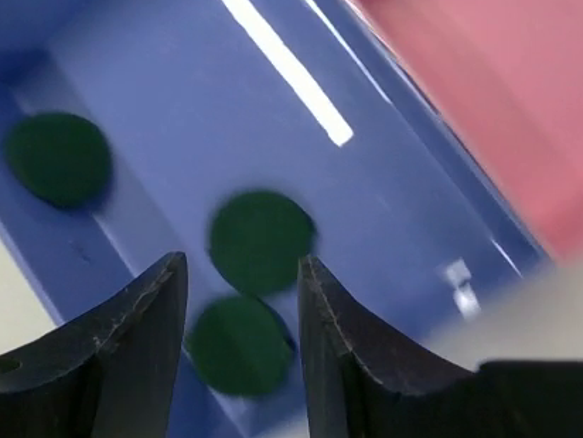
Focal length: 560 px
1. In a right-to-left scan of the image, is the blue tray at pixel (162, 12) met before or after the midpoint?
after
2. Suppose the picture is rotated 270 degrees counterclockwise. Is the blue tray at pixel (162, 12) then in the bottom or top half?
top
